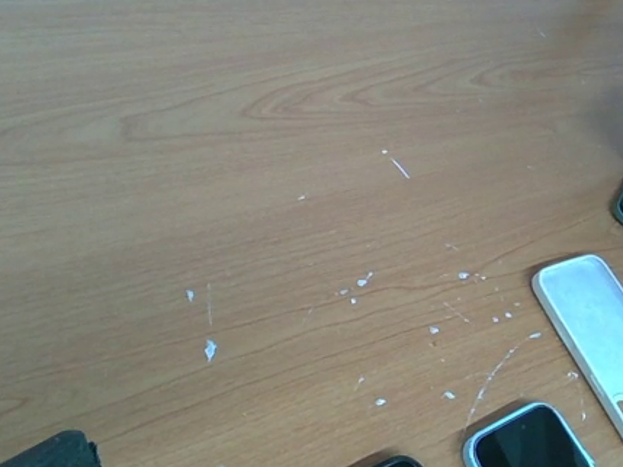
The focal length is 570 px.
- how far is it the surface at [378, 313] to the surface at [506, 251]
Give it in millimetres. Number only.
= 130
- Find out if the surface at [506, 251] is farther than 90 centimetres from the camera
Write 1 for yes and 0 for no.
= 0
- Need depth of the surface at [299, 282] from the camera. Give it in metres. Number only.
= 0.383
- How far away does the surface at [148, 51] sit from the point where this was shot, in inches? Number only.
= 18.7
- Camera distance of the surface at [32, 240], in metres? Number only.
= 0.358
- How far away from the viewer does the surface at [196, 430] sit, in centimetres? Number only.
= 31.5
